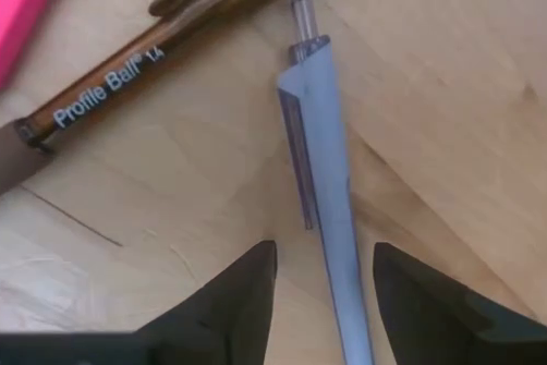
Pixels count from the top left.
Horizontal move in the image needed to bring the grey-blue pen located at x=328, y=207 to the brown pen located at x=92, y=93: left.
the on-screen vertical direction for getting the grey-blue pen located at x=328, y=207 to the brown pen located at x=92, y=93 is up
